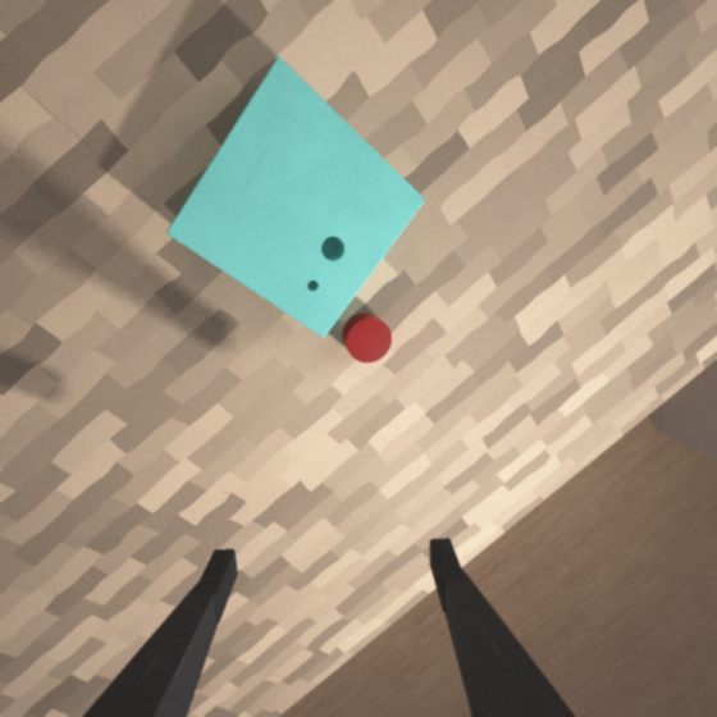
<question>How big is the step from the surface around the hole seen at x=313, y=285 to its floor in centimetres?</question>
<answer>0.5</answer>
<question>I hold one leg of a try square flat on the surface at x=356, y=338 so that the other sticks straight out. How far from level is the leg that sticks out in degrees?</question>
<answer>90</answer>
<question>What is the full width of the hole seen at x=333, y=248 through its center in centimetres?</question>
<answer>0.9</answer>
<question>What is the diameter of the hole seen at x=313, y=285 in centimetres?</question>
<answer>0.5</answer>
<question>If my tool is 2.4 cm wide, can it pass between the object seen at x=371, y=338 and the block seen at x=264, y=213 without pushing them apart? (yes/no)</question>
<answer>no</answer>
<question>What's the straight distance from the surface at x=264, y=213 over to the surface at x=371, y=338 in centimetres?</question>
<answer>7.4</answer>
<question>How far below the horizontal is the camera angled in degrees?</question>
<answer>65</answer>
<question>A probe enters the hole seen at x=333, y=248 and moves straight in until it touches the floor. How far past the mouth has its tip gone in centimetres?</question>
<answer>0.9</answer>
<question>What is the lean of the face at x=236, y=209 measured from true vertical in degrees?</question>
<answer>90</answer>
